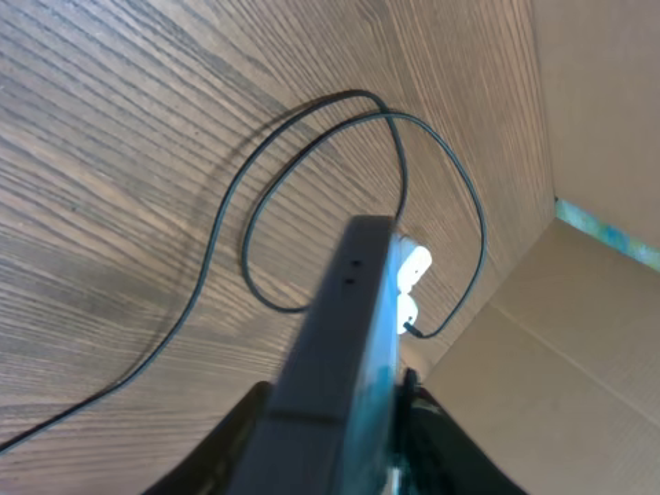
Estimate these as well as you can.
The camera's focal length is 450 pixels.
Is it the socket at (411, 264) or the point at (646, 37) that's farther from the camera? the socket at (411, 264)
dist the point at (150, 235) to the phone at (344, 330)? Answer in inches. about 10.3 inches
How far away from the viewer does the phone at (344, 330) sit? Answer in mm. about 88 millimeters
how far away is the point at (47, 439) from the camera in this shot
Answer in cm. about 35.1 centimeters
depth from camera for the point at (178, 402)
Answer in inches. about 16.8 inches
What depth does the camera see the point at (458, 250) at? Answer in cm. about 64.3 centimeters
